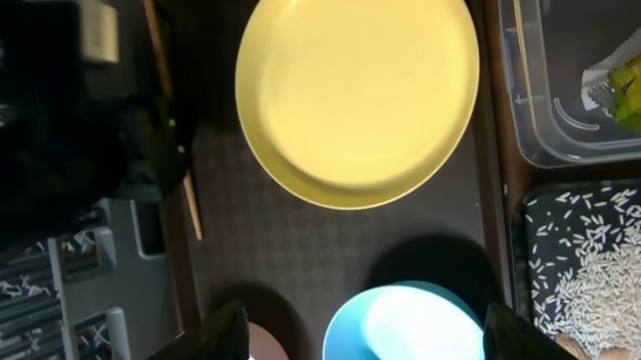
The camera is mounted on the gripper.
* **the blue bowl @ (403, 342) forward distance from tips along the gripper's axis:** 147 mm.
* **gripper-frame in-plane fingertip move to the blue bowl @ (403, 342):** 31 mm to the right, 153 mm down.
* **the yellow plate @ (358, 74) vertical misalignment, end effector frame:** 36 mm up.
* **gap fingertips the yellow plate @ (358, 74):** 225 mm.
